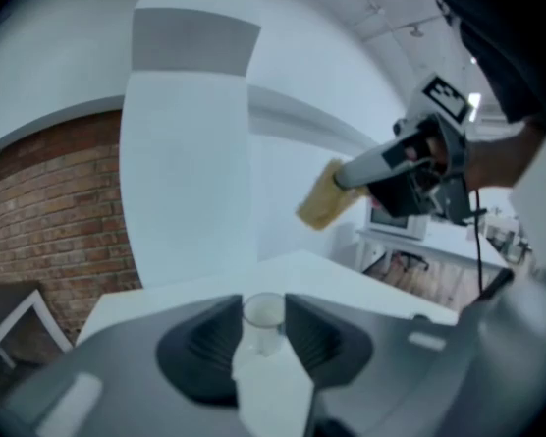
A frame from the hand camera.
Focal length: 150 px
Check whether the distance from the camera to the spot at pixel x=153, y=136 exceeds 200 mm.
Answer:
yes
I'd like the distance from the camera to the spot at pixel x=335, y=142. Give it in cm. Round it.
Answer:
89
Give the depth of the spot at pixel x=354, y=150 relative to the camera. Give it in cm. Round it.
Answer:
103
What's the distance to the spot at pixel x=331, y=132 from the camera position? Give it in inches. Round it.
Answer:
34
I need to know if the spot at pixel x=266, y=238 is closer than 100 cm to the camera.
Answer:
yes
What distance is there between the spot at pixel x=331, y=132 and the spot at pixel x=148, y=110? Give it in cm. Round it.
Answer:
96
